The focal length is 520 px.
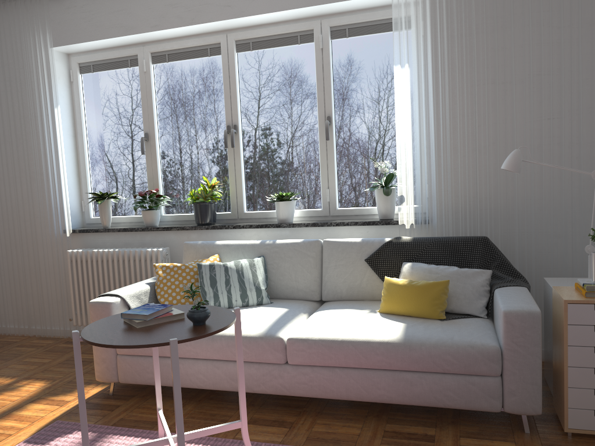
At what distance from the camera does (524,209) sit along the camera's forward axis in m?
3.24

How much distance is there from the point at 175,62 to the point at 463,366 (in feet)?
10.7

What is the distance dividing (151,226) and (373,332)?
90.3 inches

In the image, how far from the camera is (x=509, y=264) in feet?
9.86

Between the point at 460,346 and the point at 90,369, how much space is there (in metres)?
2.55

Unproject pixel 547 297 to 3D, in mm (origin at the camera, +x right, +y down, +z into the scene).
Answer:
(1406, 370, 2902)

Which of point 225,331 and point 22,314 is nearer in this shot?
point 225,331

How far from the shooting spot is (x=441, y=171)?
3.36m

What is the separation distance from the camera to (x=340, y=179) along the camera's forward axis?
391 cm

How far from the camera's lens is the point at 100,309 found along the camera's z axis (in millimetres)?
2994

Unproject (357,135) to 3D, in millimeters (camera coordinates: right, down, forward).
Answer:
(448, -719, 3842)

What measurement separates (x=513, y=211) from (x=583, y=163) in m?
0.49

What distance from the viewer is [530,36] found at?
3.13 meters

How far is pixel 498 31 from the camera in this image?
320cm

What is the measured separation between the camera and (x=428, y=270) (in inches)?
118

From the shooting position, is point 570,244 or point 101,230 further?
point 101,230

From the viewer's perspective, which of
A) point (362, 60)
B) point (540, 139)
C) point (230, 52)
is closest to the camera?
point (540, 139)

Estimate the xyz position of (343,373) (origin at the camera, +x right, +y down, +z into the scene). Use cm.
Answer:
(23, 71, 259)

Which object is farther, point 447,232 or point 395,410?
point 447,232

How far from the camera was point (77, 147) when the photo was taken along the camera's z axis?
4554mm

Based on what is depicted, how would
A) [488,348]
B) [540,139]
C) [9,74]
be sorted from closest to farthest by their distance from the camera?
[488,348] → [540,139] → [9,74]

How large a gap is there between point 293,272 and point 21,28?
10.0 feet

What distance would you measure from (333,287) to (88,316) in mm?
2116
